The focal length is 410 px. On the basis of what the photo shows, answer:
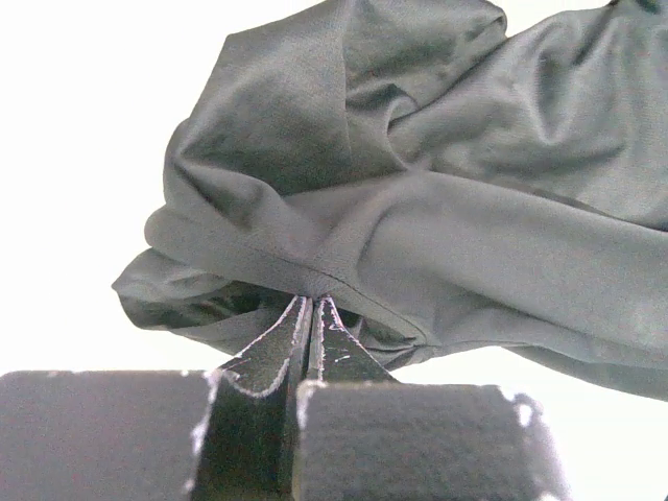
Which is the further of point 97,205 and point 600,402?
point 600,402

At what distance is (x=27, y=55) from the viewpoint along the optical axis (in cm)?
18.0

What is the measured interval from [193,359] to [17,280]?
100 millimetres

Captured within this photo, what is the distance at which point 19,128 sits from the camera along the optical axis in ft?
0.613

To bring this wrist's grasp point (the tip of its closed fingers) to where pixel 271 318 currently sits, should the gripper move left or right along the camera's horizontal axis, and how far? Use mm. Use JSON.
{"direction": "left", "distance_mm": 24}

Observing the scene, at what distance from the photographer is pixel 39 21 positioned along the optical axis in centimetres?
17.8

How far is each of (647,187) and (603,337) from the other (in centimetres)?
10.4

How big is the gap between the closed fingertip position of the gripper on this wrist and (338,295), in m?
0.058

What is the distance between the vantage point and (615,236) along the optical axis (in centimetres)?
25.4

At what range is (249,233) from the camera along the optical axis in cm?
18.7

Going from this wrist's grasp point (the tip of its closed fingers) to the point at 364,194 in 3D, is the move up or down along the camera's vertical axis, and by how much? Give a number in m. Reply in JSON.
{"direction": "up", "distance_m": 0.049}

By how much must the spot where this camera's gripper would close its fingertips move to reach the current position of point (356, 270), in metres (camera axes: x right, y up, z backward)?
(0.018, 0.008, -0.065)

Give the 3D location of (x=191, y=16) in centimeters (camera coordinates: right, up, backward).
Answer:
(-6.7, 11.3, -19.4)

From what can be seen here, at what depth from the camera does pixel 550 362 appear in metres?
0.321

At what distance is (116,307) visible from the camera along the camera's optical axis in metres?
0.222

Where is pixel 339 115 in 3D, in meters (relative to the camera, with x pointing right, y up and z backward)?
(0.004, 0.069, -0.205)

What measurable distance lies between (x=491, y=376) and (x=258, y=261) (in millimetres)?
223

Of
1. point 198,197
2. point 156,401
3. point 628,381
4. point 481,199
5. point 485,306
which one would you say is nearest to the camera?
point 156,401

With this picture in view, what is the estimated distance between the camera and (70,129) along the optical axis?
0.193 metres

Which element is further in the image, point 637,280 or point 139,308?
point 637,280

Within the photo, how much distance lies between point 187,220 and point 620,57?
0.256 metres

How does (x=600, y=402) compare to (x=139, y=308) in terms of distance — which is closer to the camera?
(x=139, y=308)

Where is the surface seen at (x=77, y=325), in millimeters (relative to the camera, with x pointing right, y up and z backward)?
(-138, -39, -218)

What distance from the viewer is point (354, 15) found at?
0.199m

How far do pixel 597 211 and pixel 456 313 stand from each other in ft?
0.361

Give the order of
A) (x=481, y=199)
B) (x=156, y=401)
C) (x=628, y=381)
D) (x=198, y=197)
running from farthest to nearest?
(x=628, y=381), (x=481, y=199), (x=198, y=197), (x=156, y=401)

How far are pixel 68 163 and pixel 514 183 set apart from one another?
0.244m
